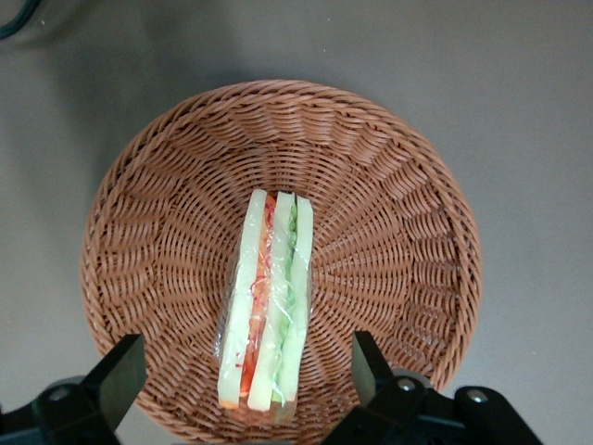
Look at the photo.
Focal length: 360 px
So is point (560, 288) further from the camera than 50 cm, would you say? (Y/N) N
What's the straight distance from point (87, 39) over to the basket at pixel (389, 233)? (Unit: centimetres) 29.2
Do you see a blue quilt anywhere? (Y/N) N
